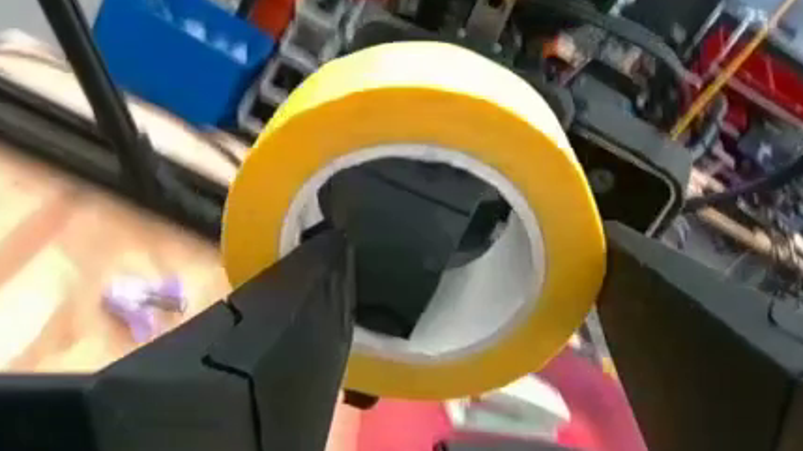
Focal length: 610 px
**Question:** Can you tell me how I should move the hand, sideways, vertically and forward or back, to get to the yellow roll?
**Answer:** left by 1.0 centimeters, up by 3.2 centimeters, back by 1.5 centimeters

